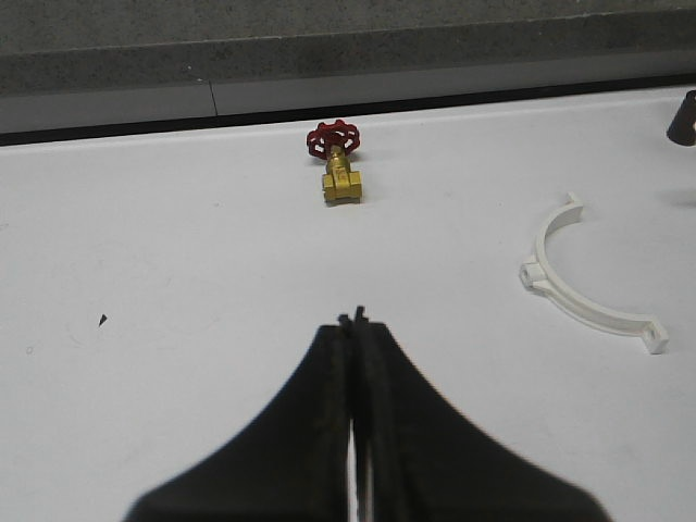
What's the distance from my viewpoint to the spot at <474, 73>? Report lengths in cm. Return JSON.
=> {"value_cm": 56.6}
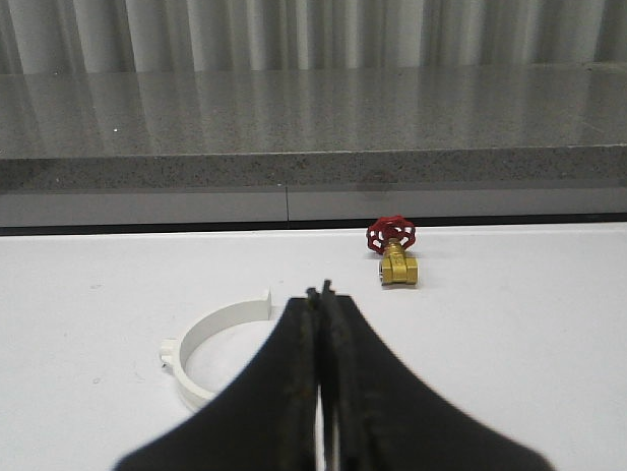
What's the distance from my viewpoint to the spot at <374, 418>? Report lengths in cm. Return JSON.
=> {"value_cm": 7.1}
